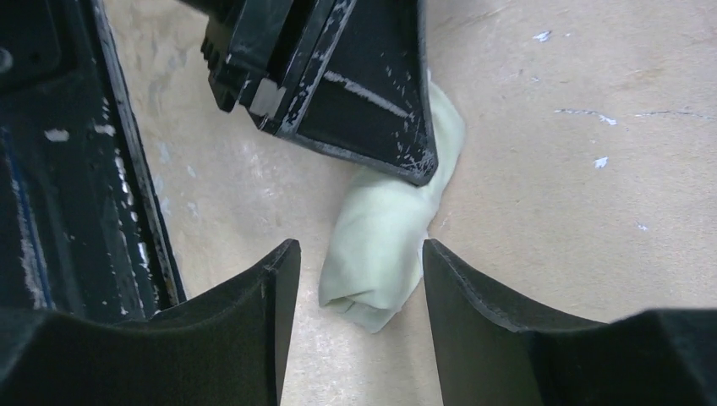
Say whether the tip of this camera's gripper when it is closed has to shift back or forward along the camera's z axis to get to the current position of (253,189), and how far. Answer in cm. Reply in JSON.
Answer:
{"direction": "forward", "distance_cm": 5.1}

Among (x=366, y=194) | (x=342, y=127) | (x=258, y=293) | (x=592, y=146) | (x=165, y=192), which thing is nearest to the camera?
(x=258, y=293)

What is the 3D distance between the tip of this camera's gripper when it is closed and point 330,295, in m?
0.028

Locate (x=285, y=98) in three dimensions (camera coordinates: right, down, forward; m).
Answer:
(-0.023, -0.032, 0.106)

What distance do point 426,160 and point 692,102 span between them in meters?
0.141

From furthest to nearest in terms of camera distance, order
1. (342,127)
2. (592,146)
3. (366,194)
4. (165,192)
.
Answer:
(165,192) > (592,146) > (366,194) > (342,127)

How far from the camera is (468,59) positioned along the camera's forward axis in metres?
0.192

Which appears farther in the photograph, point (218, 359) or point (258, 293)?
point (258, 293)

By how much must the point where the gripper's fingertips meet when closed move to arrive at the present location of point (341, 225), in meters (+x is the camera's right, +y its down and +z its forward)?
(-0.009, -0.008, 0.015)

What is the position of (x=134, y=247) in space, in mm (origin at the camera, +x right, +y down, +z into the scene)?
(-128, 21, 202)

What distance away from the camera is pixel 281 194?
19.9cm

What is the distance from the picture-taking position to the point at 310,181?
0.197 meters

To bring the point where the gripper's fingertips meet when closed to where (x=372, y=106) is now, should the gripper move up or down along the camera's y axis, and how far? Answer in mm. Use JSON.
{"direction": "up", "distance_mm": 52}

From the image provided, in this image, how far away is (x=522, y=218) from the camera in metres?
0.186

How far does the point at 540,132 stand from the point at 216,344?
0.180m

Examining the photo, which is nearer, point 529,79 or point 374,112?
point 374,112

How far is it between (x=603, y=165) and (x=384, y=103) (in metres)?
0.124

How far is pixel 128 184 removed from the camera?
205mm

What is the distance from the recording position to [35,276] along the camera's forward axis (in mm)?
203

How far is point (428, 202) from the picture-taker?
0.562 feet

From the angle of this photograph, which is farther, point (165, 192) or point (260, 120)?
point (165, 192)

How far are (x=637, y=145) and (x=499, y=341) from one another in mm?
171

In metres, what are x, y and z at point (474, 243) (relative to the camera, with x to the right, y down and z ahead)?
(0.056, 0.017, 0.188)

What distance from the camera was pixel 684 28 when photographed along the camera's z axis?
18.2cm

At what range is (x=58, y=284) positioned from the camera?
204 mm

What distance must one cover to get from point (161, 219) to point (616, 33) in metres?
0.262

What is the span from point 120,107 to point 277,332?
17.9 centimetres
